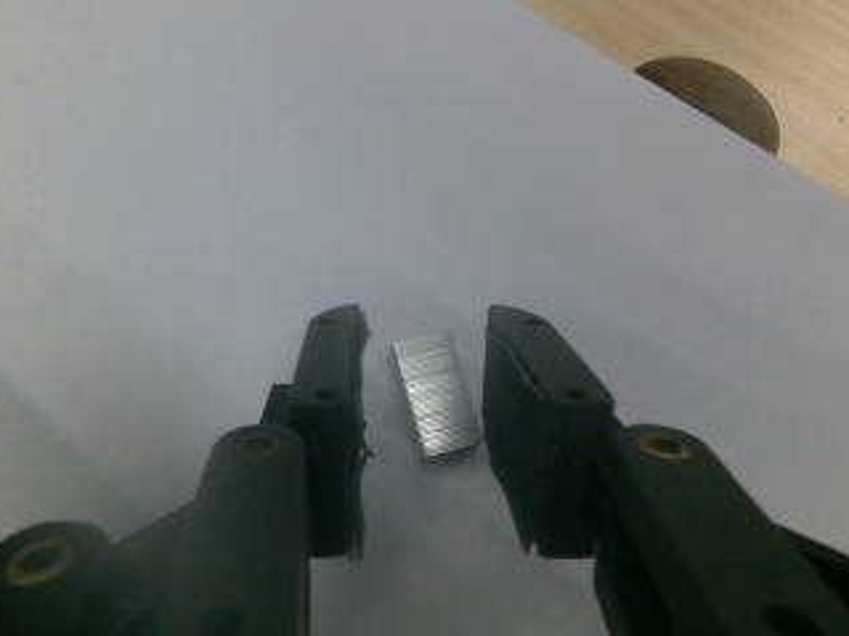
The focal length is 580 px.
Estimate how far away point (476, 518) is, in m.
0.114
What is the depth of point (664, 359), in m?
0.126
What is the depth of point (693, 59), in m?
0.181
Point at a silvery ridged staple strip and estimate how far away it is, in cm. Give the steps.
Position in the image: (447, 420)
Edge pixels: (422, 338), (454, 450)
Span in pixels = sqrt((454 - 422)^2 + (450 - 338)^2) = 116 px
Physical span ≈ 2.4 cm
Depth = focal length * physical span / span in pixels = 580 * 2.4 / 116 = 12.0 cm
